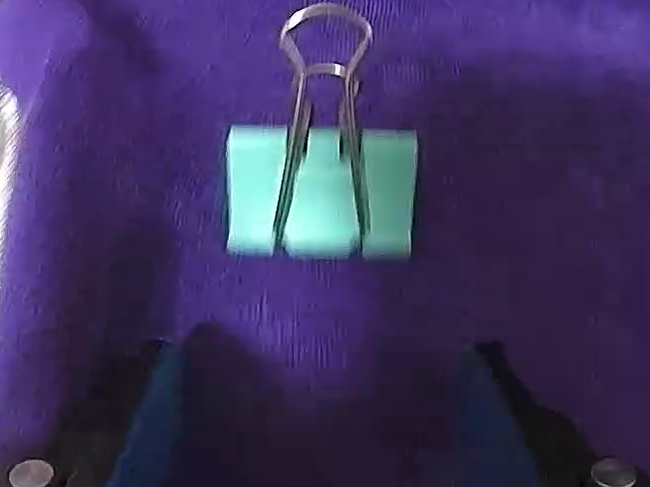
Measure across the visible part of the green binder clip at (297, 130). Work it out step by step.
Physical span: about 3.3 cm
Edge pixels: (230, 130), (386, 130)
Span in the image = 386 - 230 = 156 px
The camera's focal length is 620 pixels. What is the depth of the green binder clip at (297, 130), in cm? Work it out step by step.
Depth = focal length * physical span / span in the image = 620 * 3.3 / 156 = 13.1 cm
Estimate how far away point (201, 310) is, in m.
0.13
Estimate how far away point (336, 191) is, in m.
0.13
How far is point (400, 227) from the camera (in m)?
0.14
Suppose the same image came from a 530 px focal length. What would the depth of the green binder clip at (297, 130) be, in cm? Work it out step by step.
Depth = focal length * physical span / span in the image = 530 * 3.3 / 156 = 11.2 cm
